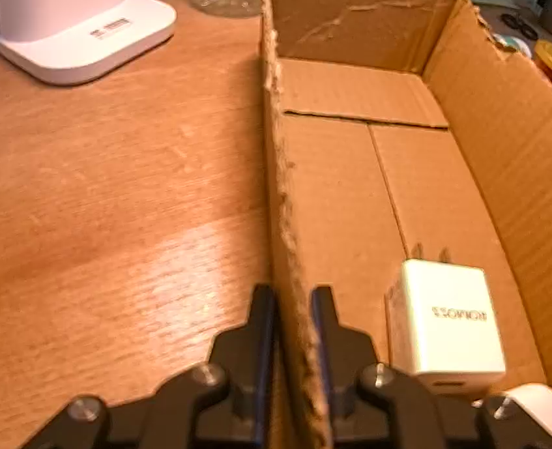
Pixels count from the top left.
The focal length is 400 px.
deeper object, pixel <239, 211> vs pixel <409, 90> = Pixel <409, 90>
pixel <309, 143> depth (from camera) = 0.189 m
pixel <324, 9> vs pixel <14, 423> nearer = Pixel <14, 423>
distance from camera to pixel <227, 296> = 0.138 m
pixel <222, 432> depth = 0.070 m
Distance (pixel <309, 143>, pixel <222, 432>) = 0.146 m
